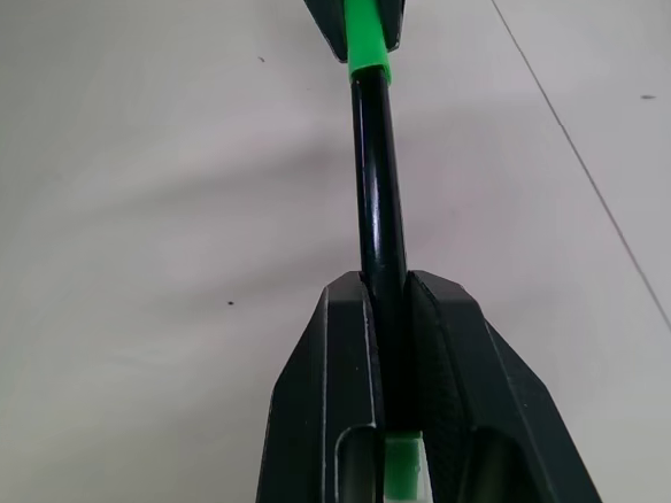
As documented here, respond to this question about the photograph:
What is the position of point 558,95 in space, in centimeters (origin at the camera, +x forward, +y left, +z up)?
(26.6, -13.0, 9.1)

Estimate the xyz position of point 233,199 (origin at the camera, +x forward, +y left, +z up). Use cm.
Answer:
(19.9, 4.5, 2.3)

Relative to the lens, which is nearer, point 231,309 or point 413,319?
point 413,319

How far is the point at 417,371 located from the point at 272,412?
0.101 ft

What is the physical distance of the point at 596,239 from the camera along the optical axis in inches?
9.38

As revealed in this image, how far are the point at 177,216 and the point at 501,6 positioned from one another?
0.24m

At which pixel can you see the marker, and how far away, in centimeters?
(376,168), 10.2 centimeters

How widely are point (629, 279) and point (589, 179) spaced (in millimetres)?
57

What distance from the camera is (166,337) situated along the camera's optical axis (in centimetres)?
17.4

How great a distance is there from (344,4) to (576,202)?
180 millimetres

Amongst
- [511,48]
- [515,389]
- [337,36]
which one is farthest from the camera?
[511,48]

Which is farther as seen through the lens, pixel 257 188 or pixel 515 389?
pixel 257 188

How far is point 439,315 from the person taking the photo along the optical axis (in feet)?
0.24

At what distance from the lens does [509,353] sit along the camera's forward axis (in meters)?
0.07

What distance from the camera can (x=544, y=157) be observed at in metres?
0.25

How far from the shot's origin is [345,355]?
0.216ft

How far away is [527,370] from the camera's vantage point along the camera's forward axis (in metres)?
0.07

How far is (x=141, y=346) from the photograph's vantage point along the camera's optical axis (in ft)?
0.56
